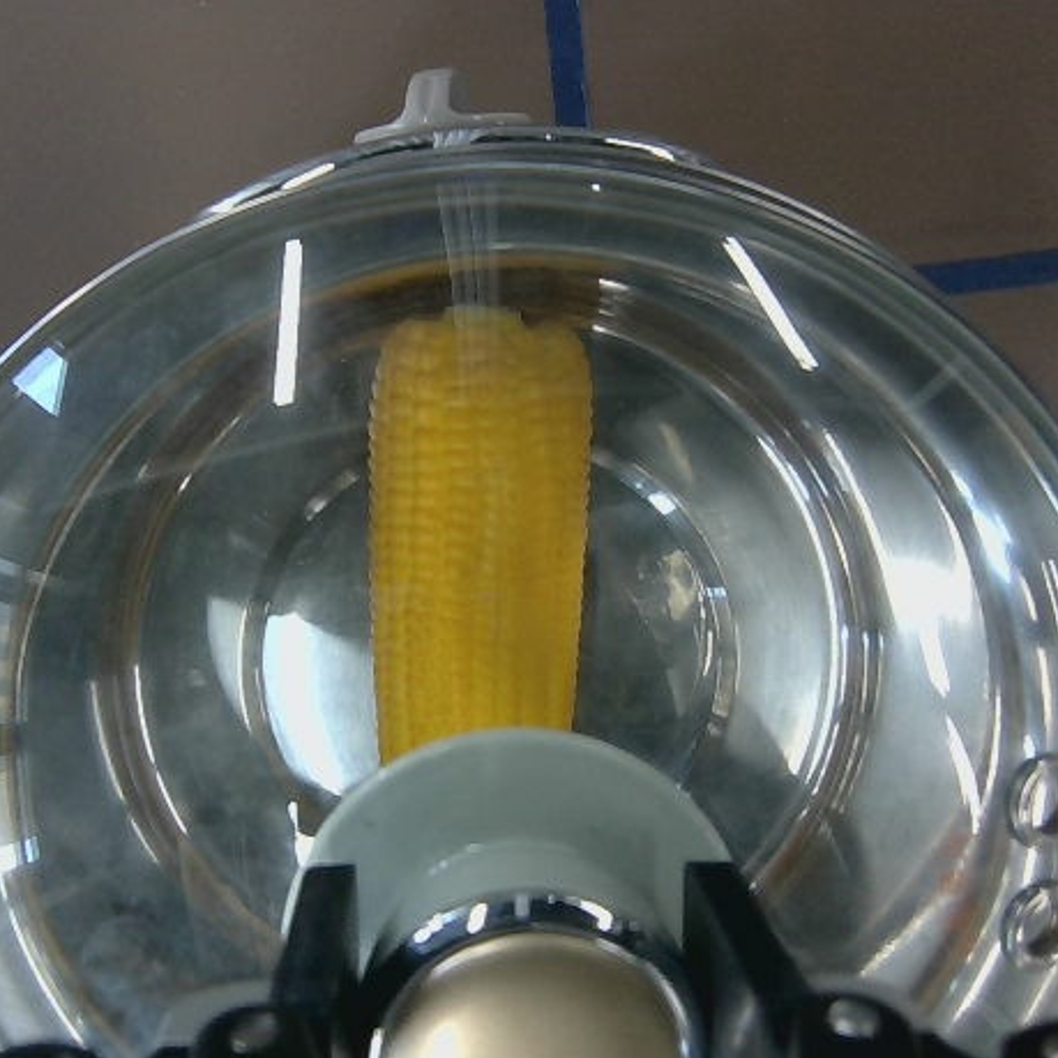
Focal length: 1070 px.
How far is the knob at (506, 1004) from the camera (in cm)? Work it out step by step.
True size ≈ 3.3 cm
Edges: (397, 1004), (664, 1004)
Apparent size = 664 - 397 = 267 px
Distance = focal length * true size / apparent size = 1070 * 3.3 / 267 = 13.2 cm
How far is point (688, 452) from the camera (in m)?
0.279
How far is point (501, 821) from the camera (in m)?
0.152
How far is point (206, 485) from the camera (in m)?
0.245
